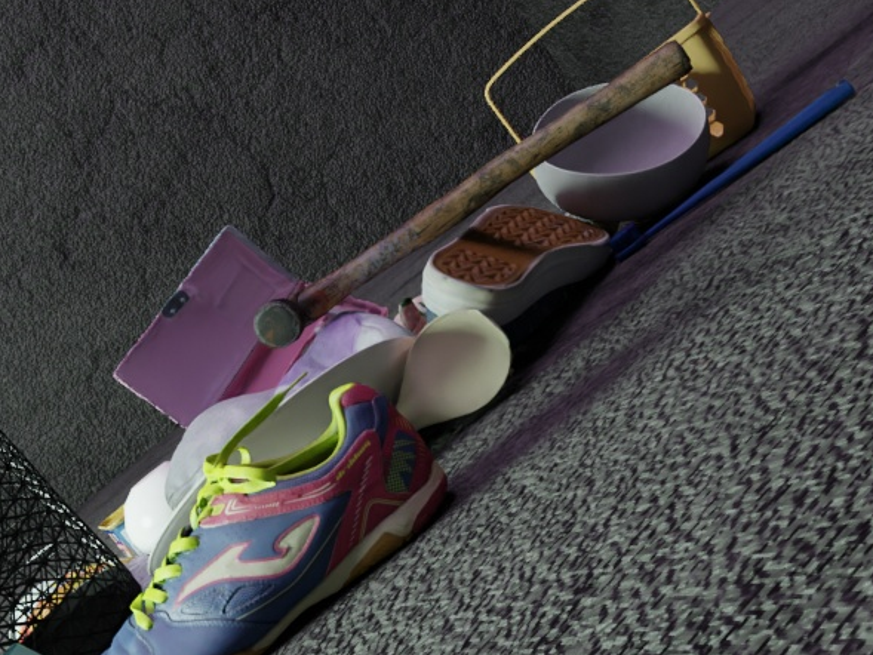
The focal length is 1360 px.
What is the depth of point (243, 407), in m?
0.939
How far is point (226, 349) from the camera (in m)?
1.130
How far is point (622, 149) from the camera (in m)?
1.014
